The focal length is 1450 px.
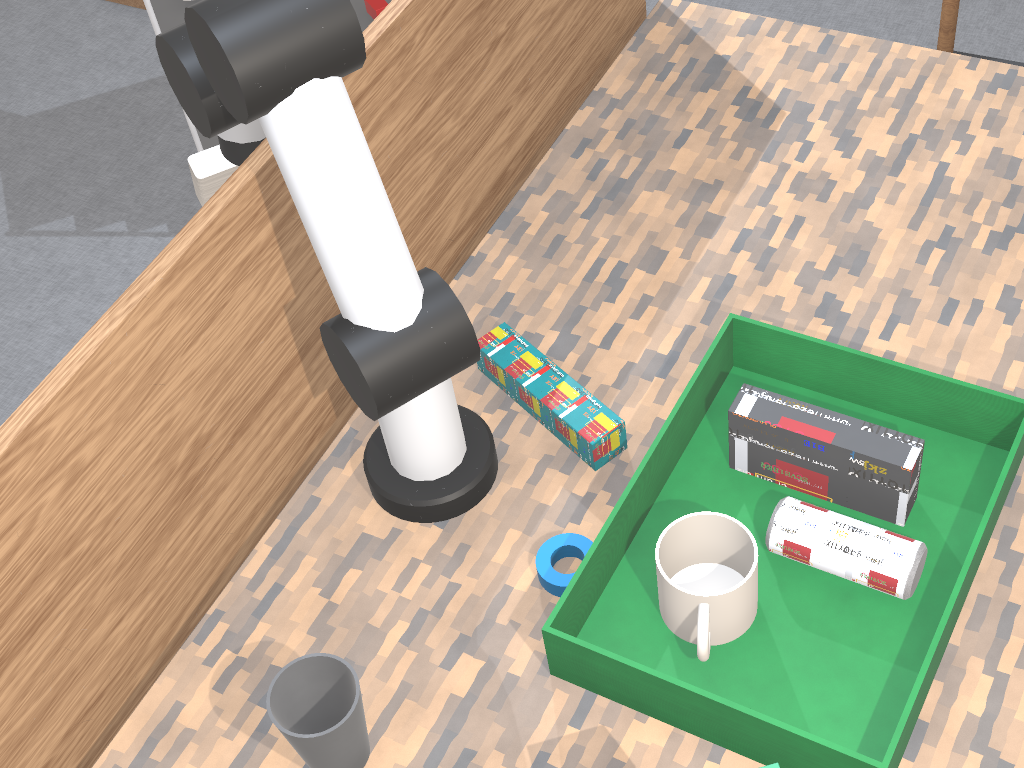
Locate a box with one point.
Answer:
[552,396]

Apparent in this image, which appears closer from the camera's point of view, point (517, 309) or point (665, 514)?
point (665, 514)

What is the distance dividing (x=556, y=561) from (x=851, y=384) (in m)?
0.340

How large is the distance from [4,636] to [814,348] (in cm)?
78.0

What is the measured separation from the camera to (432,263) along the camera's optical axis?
163.9 centimetres

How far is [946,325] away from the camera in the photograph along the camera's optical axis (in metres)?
1.493

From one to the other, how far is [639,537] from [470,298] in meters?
0.378

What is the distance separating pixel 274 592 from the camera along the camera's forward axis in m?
1.375

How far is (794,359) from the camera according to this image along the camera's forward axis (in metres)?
1.434

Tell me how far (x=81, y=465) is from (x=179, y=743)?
0.272 meters

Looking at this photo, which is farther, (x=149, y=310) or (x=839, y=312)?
(x=839, y=312)

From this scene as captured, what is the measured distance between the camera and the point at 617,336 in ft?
5.049

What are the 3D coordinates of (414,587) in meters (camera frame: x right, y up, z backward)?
(-0.091, -0.191, -1.359)

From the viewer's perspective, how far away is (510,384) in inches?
58.22

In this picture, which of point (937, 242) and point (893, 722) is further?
point (937, 242)

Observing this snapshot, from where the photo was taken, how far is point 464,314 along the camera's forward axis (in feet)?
4.186

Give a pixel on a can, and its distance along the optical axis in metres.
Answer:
(846,547), 1.270 metres

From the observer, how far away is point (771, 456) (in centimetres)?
135.6

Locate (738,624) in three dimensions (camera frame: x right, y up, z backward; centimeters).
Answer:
(19.7, -21.0, -126.3)
